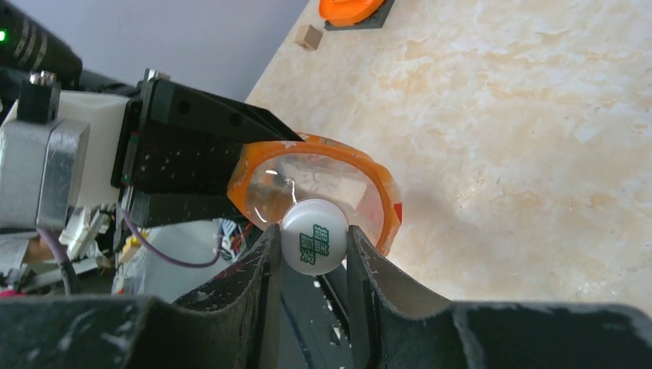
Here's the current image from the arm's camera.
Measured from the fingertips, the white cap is 1.2 centimetres away.
